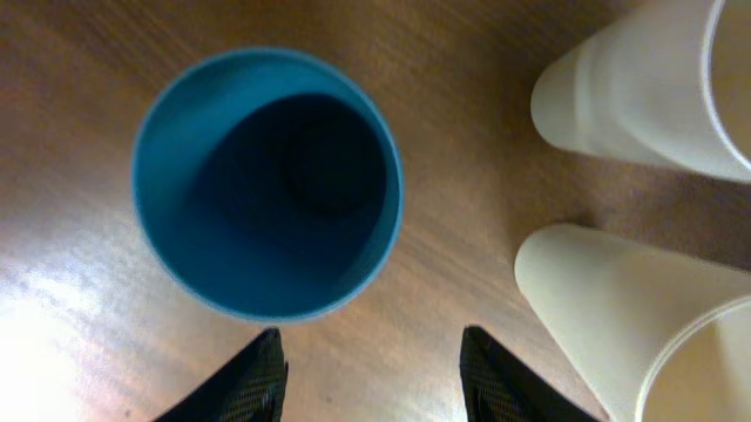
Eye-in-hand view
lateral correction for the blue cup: left
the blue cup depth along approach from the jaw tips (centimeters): 20.6
